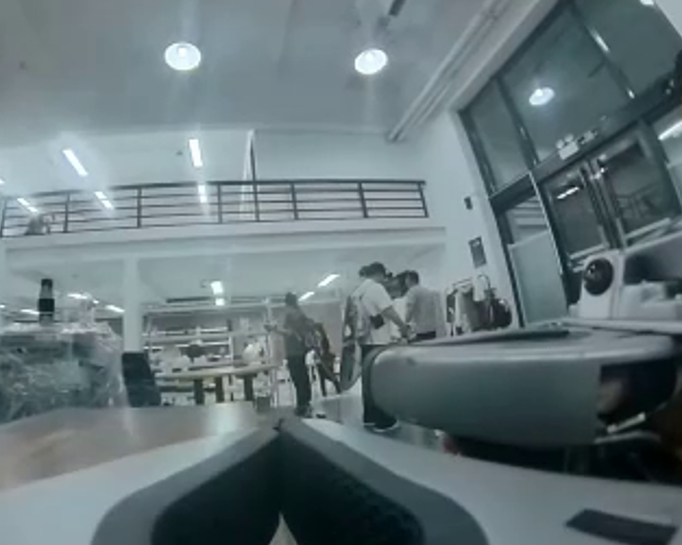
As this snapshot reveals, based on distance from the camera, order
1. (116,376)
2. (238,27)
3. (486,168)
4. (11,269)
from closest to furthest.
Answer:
(116,376) → (11,269) → (238,27) → (486,168)

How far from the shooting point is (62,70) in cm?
349.9

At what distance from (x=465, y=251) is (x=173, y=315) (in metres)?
4.82

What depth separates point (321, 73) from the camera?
211.13 inches

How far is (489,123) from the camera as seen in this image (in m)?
5.02

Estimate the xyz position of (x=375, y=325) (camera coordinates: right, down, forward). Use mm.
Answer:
(299, 451, 2803)

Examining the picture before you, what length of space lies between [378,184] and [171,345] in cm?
446.6

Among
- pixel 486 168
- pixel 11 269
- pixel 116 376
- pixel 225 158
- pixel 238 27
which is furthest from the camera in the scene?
pixel 225 158

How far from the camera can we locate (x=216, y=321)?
4807 mm

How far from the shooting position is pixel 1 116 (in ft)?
11.69

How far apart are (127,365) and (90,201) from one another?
154.44 inches

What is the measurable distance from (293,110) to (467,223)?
12.336 ft

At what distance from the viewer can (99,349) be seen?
4.032 feet

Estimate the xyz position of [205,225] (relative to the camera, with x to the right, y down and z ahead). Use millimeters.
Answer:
(-1944, -688, 4460)

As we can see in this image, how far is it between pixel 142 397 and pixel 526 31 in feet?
19.64

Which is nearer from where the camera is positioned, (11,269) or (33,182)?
(11,269)

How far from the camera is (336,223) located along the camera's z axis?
5276 mm

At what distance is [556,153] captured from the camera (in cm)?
394.5

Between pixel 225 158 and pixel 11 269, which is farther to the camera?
pixel 225 158

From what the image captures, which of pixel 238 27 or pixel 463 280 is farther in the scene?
pixel 463 280

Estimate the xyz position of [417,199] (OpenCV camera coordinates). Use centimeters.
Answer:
(144.7, -135.5, 615.5)

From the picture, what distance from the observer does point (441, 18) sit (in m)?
4.35

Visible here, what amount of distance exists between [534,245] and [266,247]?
3.91 meters
